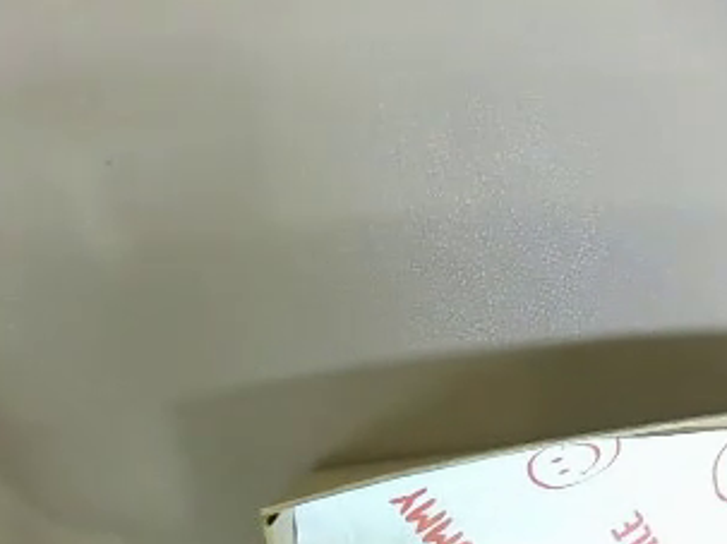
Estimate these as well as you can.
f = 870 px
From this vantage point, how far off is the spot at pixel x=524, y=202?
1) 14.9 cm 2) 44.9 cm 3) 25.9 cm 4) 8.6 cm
1
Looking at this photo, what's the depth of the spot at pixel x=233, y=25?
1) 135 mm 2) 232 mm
1
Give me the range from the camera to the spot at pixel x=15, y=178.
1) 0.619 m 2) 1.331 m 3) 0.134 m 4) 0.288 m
3
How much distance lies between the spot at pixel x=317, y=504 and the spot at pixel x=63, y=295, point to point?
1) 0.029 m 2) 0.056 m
2
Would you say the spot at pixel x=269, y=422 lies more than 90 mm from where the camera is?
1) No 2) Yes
2
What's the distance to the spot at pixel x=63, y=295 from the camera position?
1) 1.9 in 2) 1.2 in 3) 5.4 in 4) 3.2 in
3
